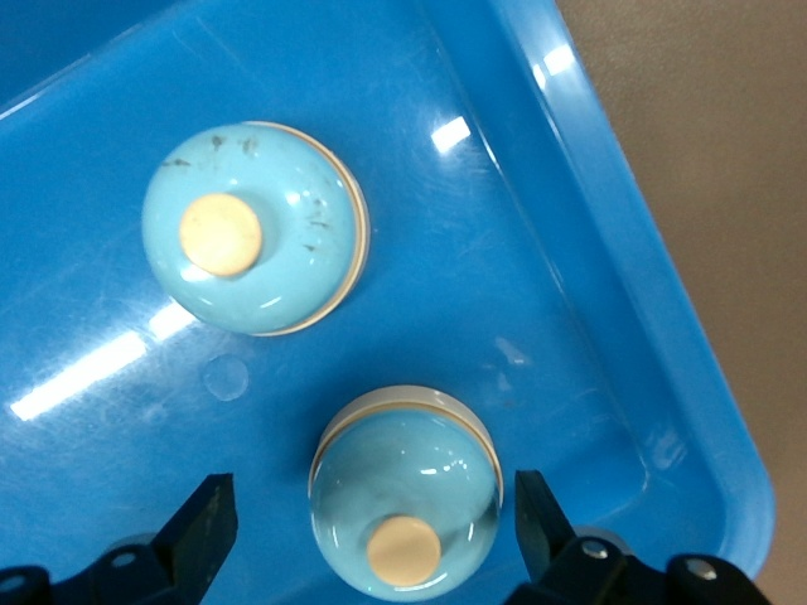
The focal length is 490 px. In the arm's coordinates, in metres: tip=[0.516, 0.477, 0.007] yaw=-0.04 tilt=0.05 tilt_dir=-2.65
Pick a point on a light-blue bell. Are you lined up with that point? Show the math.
Light-blue bell: at (405, 503)
Going straight down, the gripper lands at: (374, 481)
Error right in the picture ≈ 0.012 m
Error up in the picture ≈ 0.010 m (measured parallel to the ground, though from here the point appears below the landing spot)
Picture right, in the arm's axes = (cos(yaw), sin(yaw)) = (cos(-0.04), sin(-0.04)) = (0.999, -0.040)
Picture up, in the arm's axes = (-sin(yaw), cos(yaw)) = (0.040, 0.999)
Move = error right × picture right + error up × picture up = 0.012 × (0.999, -0.040) + 0.010 × (0.040, 0.999) = (0.012, 0.010) m
New position = tip + move = (0.516, 0.477) + (0.012, 0.010) = (0.528, 0.487) m
Length of the move = √(0.012² + 0.010²) = 0.016 m
Lined up (within 0.02 m)? 0.016 < 0.02, so yes
